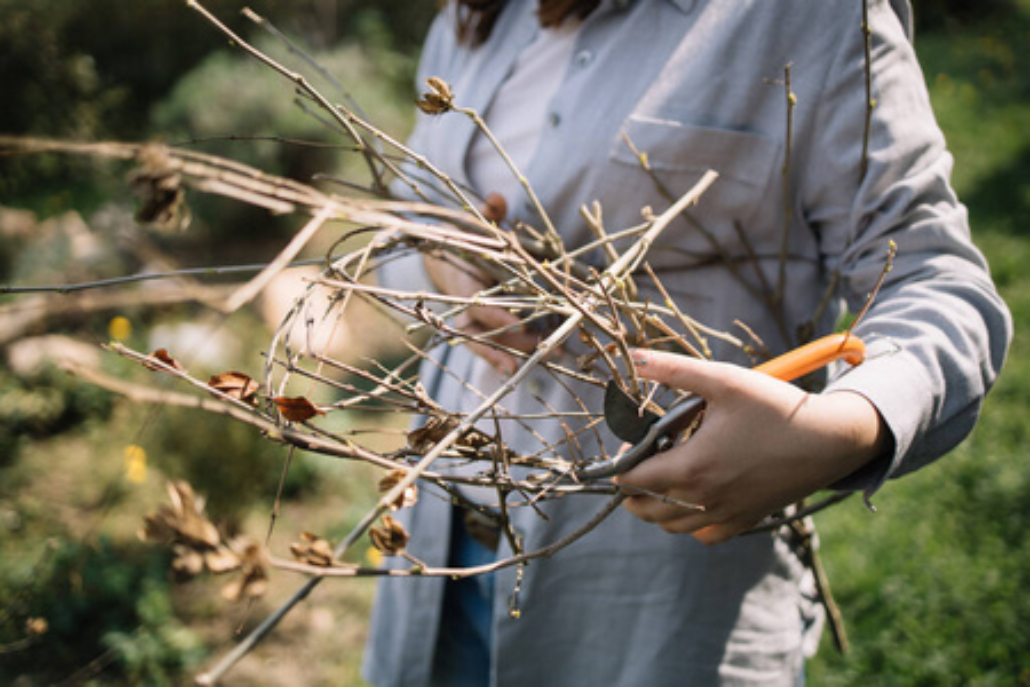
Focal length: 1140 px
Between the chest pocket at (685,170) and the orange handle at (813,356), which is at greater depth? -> The chest pocket.
